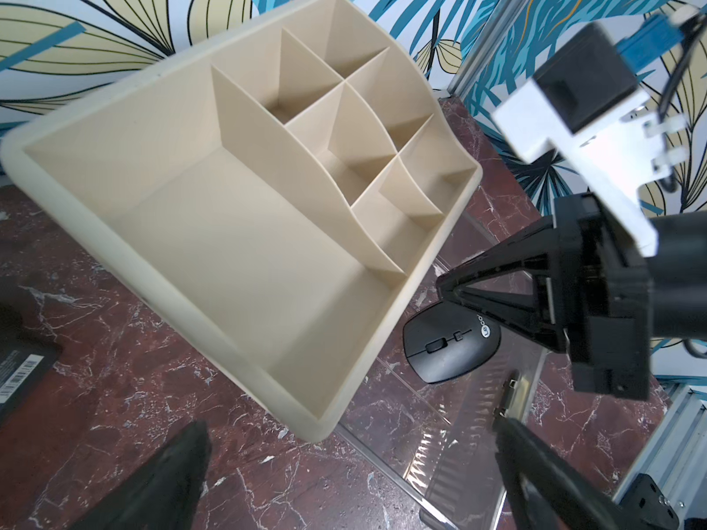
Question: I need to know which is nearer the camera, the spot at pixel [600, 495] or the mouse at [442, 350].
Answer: the spot at pixel [600, 495]

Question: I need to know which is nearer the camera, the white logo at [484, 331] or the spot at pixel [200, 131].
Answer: the spot at pixel [200, 131]

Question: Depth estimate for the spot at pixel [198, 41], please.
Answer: about 36.7 centimetres

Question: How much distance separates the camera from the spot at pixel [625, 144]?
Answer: about 13.2 centimetres

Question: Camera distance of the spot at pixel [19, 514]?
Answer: about 26.3 centimetres

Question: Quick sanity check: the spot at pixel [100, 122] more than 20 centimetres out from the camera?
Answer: nope

